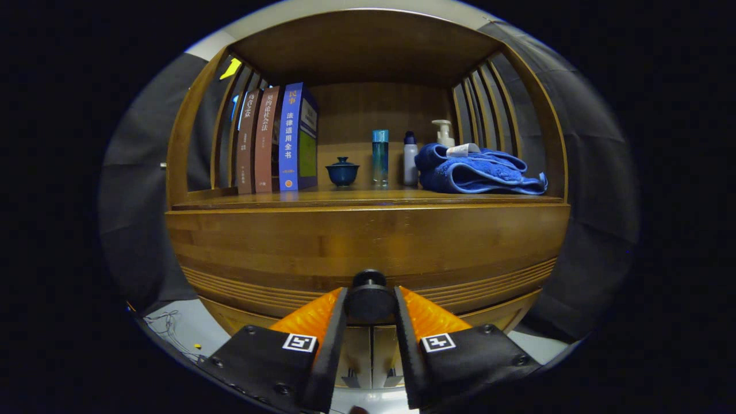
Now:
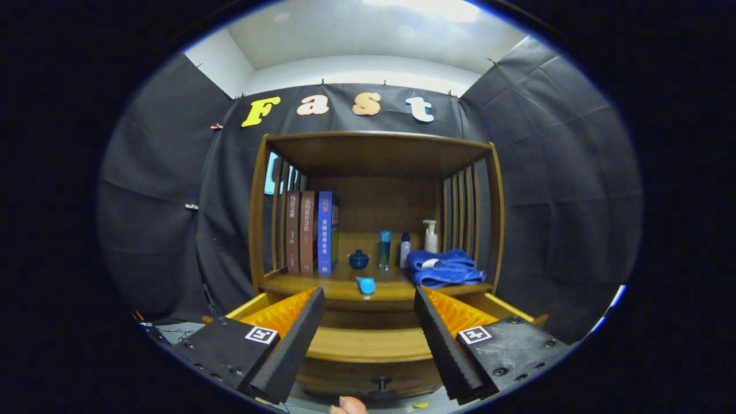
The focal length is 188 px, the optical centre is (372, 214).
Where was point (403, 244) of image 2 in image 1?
[408, 147]
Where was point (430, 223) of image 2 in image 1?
[442, 123]
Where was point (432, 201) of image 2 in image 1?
[440, 109]
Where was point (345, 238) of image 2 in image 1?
[326, 151]
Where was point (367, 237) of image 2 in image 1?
[356, 147]
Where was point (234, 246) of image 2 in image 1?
hidden
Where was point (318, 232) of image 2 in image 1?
[280, 131]
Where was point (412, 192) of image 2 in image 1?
[414, 98]
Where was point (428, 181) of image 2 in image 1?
[432, 89]
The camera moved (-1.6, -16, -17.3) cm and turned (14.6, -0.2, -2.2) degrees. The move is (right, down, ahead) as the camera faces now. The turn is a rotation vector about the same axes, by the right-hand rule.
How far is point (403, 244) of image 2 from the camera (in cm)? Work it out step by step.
Same point in image 1: (408, 147)
Lens distortion: too large to triangulate
Depth by eye: about 58.0 cm
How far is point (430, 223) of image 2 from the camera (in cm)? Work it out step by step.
Same point in image 1: (442, 123)
Lens distortion: too large to triangulate
Depth by eye: about 58.3 cm
